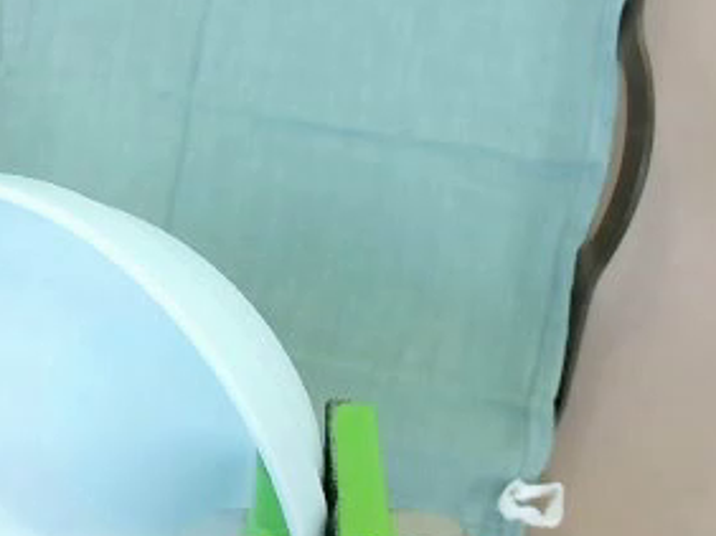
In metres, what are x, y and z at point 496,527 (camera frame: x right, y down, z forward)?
(0.065, 0.121, 0.418)

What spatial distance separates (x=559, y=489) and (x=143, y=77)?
277 mm

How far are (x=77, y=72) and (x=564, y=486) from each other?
30.9 centimetres

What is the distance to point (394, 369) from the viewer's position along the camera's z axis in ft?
1.36

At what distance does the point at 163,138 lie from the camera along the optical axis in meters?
0.43

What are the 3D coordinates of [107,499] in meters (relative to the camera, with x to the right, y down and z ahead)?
(-0.049, 0.047, 0.177)

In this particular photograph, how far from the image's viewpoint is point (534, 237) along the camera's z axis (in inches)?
15.93

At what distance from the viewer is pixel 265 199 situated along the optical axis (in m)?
0.42

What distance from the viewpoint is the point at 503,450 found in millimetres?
401

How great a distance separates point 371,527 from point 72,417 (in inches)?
3.10

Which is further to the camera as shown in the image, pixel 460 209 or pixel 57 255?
pixel 460 209

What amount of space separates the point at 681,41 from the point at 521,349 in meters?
0.16

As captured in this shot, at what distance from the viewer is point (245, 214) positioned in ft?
1.40

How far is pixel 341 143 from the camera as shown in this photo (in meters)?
0.42

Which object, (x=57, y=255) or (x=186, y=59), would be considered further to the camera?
(x=186, y=59)

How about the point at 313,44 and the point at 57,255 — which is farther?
the point at 313,44

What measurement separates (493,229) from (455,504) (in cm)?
12.6

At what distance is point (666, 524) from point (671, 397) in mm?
63

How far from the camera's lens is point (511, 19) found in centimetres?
40.2

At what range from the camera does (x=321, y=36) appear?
415mm

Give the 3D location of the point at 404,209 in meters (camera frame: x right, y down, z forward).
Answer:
(0.021, -0.026, 0.416)
